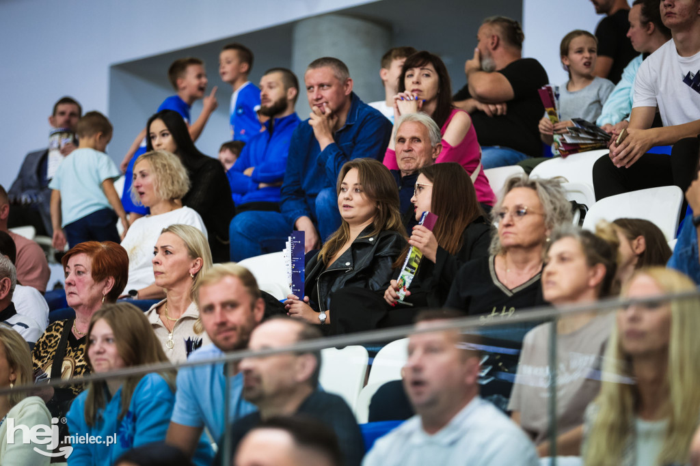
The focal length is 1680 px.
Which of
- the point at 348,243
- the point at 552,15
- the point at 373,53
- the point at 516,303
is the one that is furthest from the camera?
the point at 373,53

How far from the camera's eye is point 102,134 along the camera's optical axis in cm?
1117

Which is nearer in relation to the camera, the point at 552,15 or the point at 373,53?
the point at 552,15

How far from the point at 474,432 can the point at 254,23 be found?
1245cm

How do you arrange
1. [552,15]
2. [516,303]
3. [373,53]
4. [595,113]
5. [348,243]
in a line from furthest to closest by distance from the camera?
1. [373,53]
2. [552,15]
3. [595,113]
4. [348,243]
5. [516,303]

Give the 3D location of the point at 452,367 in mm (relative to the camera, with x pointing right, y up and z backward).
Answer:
(222, -290, -3623)

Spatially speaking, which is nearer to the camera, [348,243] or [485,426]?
[485,426]

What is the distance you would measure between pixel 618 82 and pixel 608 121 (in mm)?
1001

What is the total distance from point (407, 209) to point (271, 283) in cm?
72

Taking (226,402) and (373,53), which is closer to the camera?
(226,402)

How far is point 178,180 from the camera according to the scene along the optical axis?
9.00 m

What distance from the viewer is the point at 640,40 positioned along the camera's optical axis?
8.32 m

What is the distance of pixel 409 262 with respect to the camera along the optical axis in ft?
19.5

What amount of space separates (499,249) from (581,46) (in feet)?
12.4

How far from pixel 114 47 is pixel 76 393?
43.6 ft

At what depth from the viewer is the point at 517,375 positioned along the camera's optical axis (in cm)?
367

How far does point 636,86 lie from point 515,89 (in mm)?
1629

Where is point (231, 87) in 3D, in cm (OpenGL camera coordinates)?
(-133, 163, -1889)

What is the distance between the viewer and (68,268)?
7.13 meters

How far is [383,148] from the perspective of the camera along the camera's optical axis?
28.3 ft

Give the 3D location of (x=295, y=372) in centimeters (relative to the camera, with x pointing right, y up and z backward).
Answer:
(-12, -32, -380)

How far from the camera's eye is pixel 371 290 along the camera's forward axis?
248 inches

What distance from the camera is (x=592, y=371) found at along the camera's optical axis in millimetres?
3459
